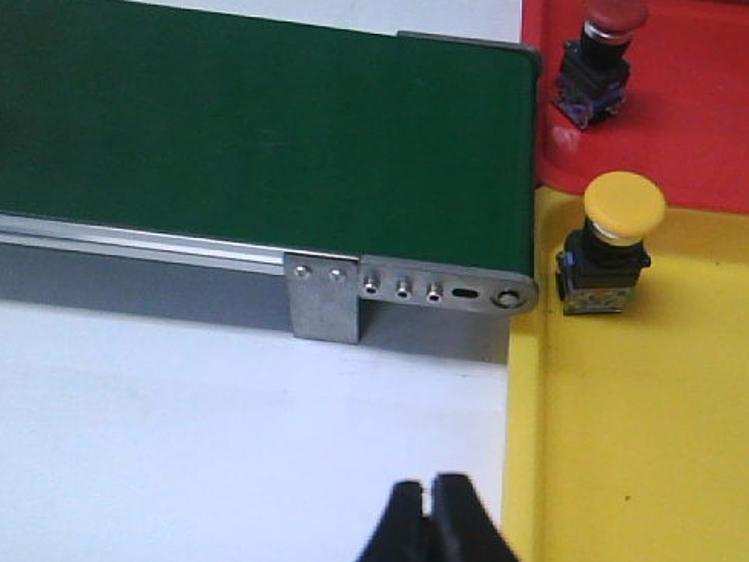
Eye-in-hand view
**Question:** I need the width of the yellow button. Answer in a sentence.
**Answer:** Side to side, the width of the yellow button is about 1.4 inches.

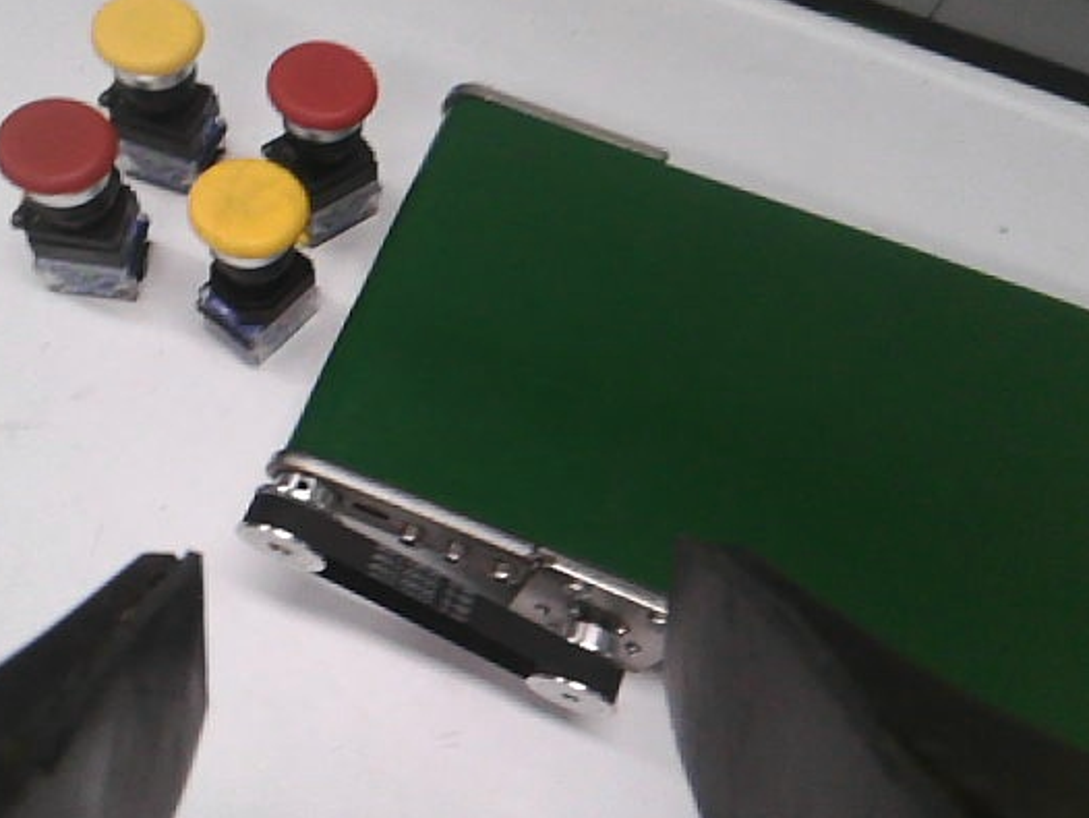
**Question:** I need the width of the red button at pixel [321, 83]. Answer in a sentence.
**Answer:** Side to side, the width of the red button at pixel [321, 83] is about 1.4 inches.

